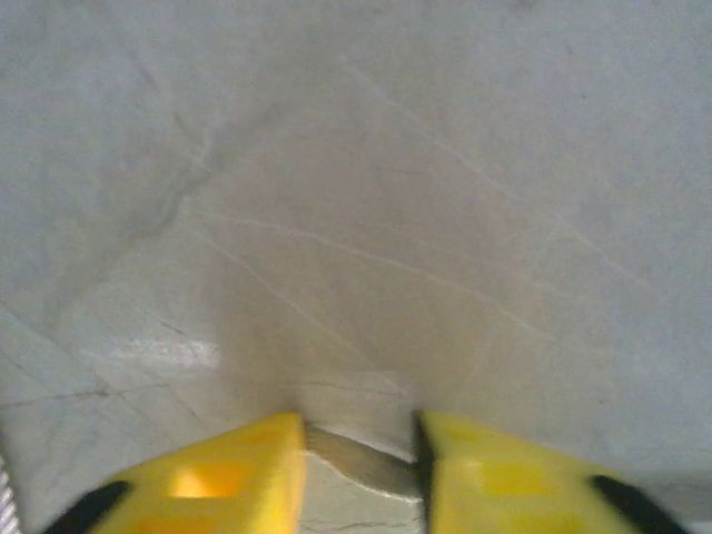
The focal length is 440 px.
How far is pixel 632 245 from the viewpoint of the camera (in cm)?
7.5

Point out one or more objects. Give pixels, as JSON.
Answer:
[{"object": "flat lace strip", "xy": [363, 460]}]

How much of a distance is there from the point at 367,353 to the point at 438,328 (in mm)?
14

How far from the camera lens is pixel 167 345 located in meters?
0.085

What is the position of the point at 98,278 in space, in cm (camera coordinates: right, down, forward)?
(-4.6, 0.2, 7.9)

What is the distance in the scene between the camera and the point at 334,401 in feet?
0.292

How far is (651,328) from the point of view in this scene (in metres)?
0.081

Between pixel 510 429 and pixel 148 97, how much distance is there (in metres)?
0.092

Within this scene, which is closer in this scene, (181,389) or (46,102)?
(46,102)

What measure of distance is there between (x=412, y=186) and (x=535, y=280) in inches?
1.12

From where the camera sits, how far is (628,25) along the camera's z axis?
0.062 m

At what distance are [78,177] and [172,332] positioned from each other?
3.2 cm

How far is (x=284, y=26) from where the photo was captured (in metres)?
0.063

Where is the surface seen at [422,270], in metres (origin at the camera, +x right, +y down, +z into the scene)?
(0.013, 0.000, 0.077)

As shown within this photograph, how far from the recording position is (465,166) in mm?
70

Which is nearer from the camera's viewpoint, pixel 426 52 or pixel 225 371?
pixel 426 52

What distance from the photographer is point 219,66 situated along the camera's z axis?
0.065 metres
